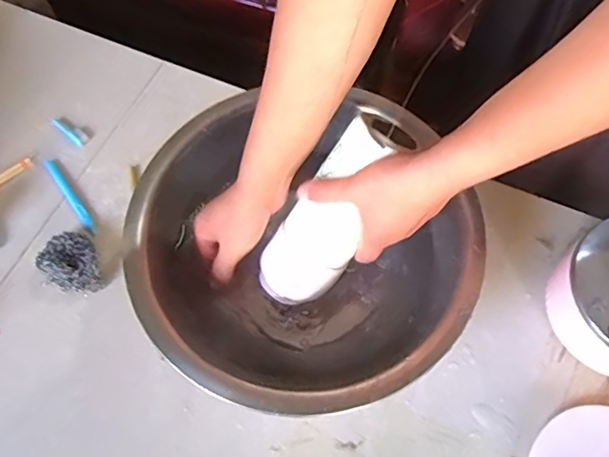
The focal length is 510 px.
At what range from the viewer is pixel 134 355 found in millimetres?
525

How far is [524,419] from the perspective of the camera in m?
0.496

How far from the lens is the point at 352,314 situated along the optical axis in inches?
20.77

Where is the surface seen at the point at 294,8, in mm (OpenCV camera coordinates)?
(-7, -153, 356)

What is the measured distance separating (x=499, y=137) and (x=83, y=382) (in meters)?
0.451

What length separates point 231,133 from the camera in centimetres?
53.7

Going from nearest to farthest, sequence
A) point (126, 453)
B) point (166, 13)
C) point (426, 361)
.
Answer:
point (426, 361) < point (126, 453) < point (166, 13)

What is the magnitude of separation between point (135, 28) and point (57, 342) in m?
0.857

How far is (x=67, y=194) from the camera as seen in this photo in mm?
603

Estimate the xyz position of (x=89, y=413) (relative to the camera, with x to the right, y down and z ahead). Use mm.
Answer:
(-211, 181, 502)

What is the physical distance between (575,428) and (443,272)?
189mm

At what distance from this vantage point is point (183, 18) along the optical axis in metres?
1.185

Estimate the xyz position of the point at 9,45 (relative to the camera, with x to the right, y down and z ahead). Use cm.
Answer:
(-39.9, -24.7, 69.2)

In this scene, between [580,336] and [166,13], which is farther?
[166,13]

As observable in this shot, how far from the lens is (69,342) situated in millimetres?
538

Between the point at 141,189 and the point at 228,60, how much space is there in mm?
840

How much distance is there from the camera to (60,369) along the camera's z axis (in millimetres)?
526

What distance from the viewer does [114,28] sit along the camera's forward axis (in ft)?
3.768

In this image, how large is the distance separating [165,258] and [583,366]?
0.430 meters

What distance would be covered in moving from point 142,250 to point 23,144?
0.926 ft

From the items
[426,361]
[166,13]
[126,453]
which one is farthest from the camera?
[166,13]

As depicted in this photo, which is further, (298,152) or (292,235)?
(292,235)

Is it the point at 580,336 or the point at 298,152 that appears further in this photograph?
the point at 580,336
